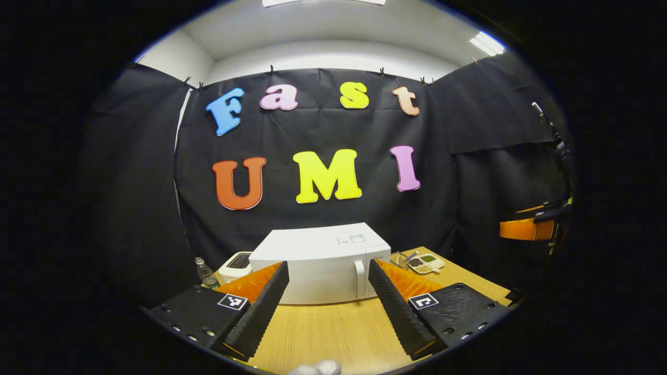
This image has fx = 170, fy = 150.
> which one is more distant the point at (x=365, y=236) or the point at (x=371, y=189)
the point at (x=371, y=189)
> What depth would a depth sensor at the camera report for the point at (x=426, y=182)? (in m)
about 0.882m
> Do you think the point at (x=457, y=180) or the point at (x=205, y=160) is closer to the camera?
the point at (x=205, y=160)
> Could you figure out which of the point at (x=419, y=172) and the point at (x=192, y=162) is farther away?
the point at (x=419, y=172)
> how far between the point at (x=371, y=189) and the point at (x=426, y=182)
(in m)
about 0.367m
